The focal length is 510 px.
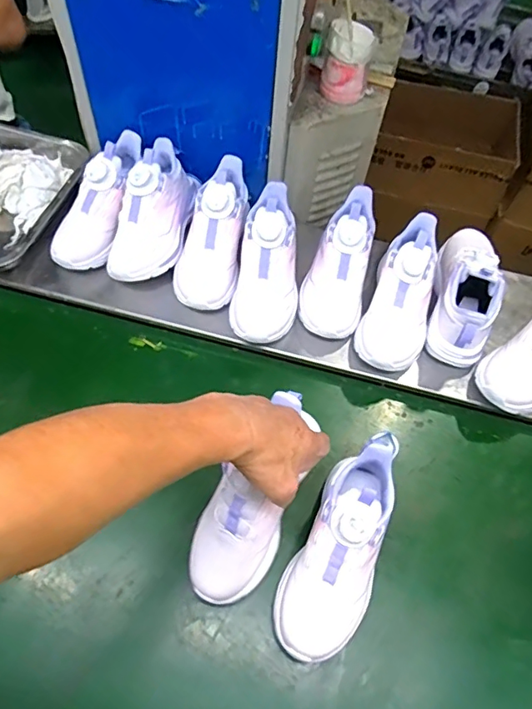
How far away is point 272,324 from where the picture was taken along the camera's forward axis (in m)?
0.660

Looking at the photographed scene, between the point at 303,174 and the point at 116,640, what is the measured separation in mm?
645

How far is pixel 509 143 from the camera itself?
1.505m

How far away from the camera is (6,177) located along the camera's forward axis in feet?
2.497

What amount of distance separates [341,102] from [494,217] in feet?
2.995

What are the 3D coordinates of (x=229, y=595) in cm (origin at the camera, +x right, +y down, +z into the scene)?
(-3.7, 24.3, 51.6)

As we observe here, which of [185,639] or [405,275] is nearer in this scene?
[185,639]

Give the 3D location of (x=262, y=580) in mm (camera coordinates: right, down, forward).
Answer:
(-4, 241, 546)

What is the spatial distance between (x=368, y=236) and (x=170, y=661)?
0.541m

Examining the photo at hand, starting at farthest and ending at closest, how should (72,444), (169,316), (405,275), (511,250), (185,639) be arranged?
(511,250) > (169,316) > (405,275) > (185,639) > (72,444)

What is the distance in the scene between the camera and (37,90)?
1.964m

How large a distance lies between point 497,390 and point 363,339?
0.175m

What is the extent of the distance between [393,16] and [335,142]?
294mm

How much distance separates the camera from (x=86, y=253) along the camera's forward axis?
2.314 feet

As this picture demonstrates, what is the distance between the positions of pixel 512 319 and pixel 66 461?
0.661 metres

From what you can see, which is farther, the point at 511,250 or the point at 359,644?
the point at 511,250

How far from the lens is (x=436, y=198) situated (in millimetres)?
1430

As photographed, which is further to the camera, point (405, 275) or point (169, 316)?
point (169, 316)

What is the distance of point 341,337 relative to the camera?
0.671 m

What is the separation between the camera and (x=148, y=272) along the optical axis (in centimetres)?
69.1

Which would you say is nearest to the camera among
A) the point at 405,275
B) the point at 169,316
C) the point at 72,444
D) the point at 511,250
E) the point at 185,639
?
the point at 72,444

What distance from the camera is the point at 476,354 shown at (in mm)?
658

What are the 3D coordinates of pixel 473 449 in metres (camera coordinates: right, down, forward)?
(0.268, 0.122, 0.662)
